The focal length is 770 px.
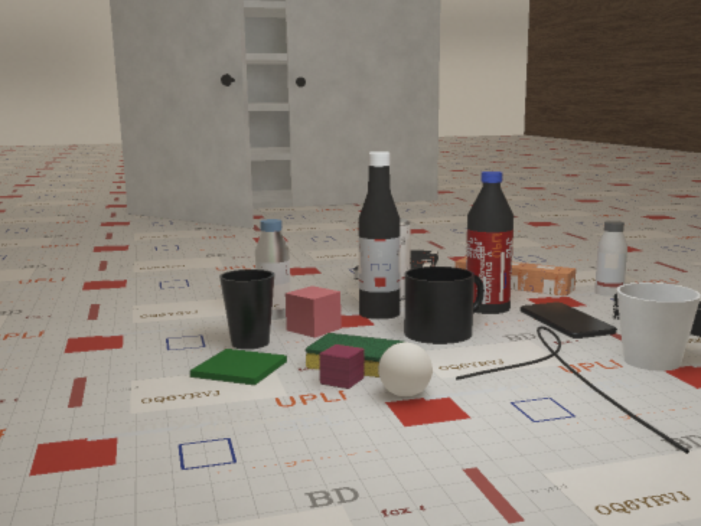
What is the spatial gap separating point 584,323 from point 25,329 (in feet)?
2.500

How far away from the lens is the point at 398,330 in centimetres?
104.0

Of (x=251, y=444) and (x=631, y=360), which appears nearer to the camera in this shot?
(x=251, y=444)

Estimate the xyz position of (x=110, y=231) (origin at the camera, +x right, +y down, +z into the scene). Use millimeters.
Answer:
(-563, -74, 1844)

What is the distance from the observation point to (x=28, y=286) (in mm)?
1319

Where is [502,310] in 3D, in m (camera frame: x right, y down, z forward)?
(0.221, 0.069, 1.116)

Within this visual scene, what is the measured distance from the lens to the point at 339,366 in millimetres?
832

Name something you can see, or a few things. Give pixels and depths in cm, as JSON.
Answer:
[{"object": "tile", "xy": [238, 366], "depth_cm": 88.6}, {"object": "bottle", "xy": [380, 245], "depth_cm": 107.2}, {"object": "cup", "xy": [655, 323], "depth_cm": 85.4}]

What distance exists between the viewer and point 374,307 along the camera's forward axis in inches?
42.99

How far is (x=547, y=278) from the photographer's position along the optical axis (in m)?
1.215

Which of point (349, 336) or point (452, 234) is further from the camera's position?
point (452, 234)

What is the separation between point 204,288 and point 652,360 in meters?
0.720

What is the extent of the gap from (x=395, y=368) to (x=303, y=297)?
262mm

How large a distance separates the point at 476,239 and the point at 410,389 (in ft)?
1.214

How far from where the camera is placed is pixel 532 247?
159.9 cm

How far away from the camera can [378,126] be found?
221.4 cm

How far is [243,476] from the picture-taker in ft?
2.117

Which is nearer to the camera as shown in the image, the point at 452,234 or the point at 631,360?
the point at 631,360
